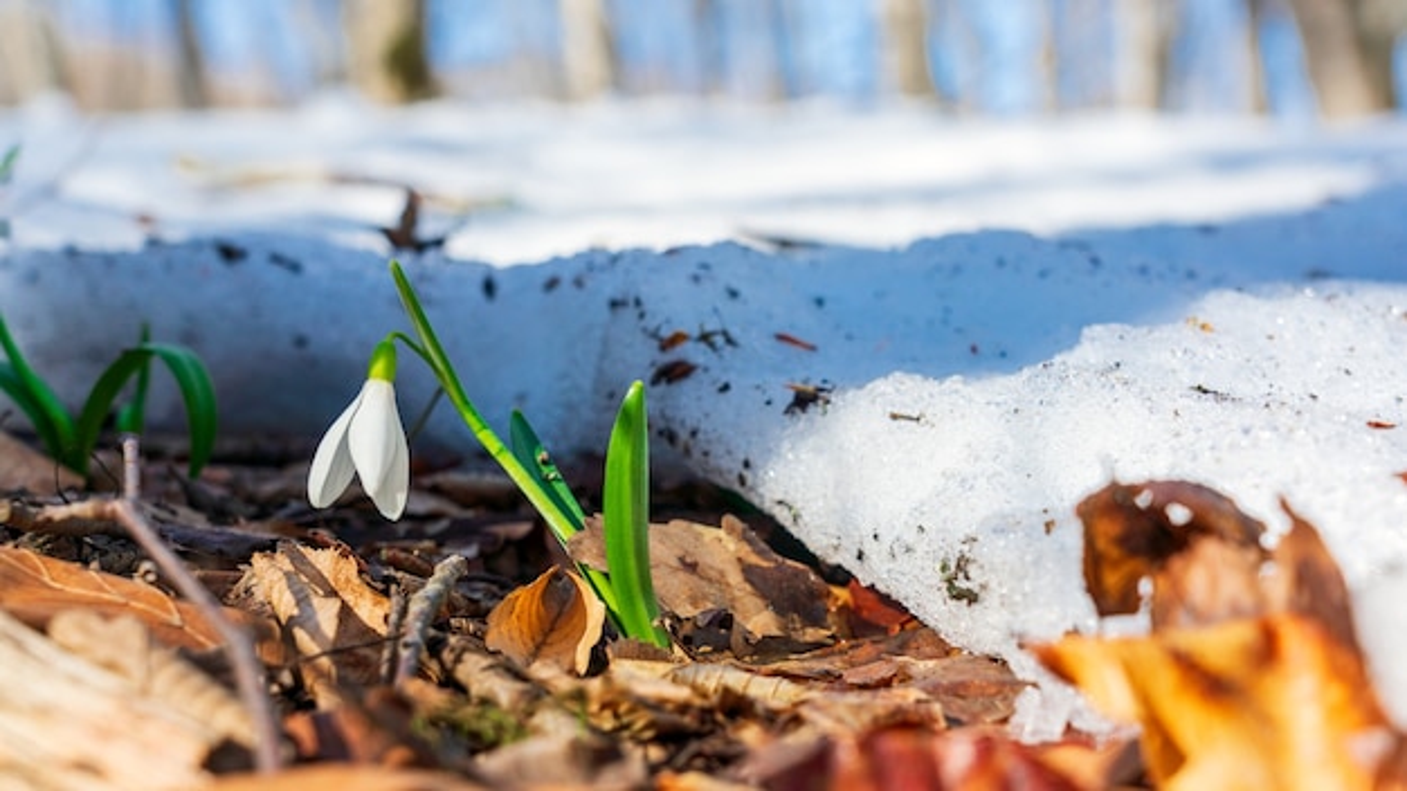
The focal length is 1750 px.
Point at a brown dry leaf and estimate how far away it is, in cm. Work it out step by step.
Location: (727, 587)
Edge pixels: (578, 533), (832, 628)
Size in pixels = √((832 - 578)² + (628 - 533)²) = 271 px
True size ≈ 6.6 cm
Distance = focal length · true size / size in pixels = 1750 · 6.6 / 271 = 42.6 cm
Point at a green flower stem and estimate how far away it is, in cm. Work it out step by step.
Location: (491, 437)
Edge pixels: (392, 261), (612, 612)
Size in pixels = √((612 - 392)² + (612 - 261)²) = 414 px
True size ≈ 9.5 cm
Distance = focal length · true size / size in pixels = 1750 · 9.5 / 414 = 40.2 cm
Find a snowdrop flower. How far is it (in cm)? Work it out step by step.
Location: (367, 443)
Edge pixels: (331, 504), (389, 340)
Size in pixels = √((389 - 331)² + (504 - 340)²) = 174 px
True size ≈ 3.8 cm
Distance = focal length · true size / size in pixels = 1750 · 3.8 / 174 = 38.2 cm
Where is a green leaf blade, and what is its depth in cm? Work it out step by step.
Location: (630, 520)
Edge pixels: (630, 387), (637, 639)
Size in pixels = √((637 - 630)² + (639 - 387)²) = 252 px
True size ≈ 5.5 cm
Distance = focal length · true size / size in pixels = 1750 · 5.5 / 252 = 38.2 cm
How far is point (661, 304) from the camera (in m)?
0.530
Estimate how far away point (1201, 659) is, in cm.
29.7
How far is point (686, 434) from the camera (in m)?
0.480
